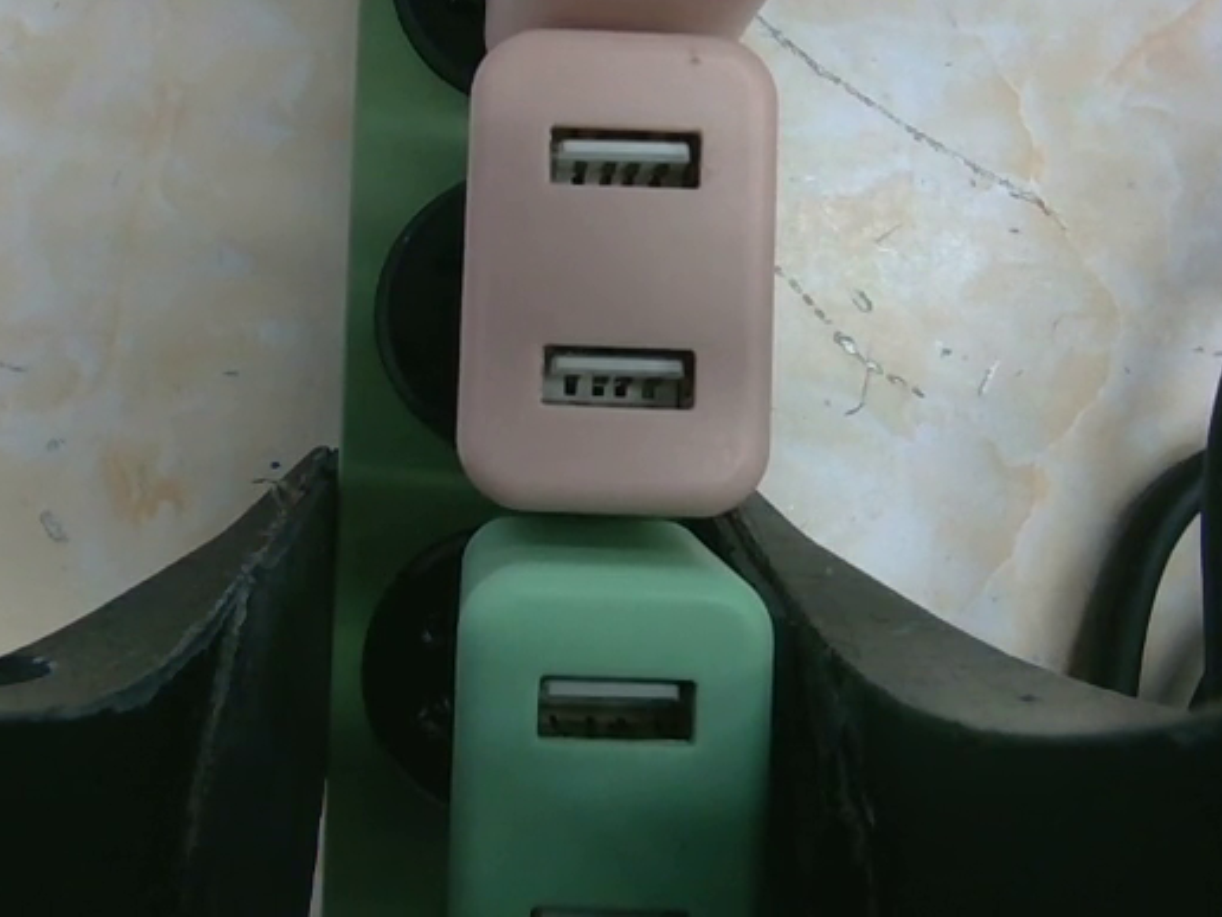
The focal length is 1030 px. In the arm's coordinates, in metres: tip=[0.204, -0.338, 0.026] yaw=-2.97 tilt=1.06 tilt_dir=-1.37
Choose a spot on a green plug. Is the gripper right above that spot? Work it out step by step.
Green plug: pixel (609, 714)
Going straight down, the gripper lands at: (516, 480)
Gap right in the picture ≈ 0.010 m
Gap up in the picture ≈ -0.022 m
Picture right, in the arm's axes = (cos(yaw), sin(yaw)) = (cos(-2.97), sin(-2.97)) = (-0.985, -0.171)
Picture up, in the arm's axes = (-sin(yaw), cos(yaw)) = (0.171, -0.985)
Move = gap right × picture right + gap up × picture up = 0.010 × (-0.985, -0.171) + (-0.022) × (0.171, -0.985) = (-0.014, 0.020) m
Goal = tip + move = (0.204, -0.338) + (-0.014, 0.020) = (0.190, -0.318) m
Distance to move = √((-0.014)² + 0.020²) = 0.024 m
Lined up (within 0.02 m)? 0.024 ≥ 0.02, so no
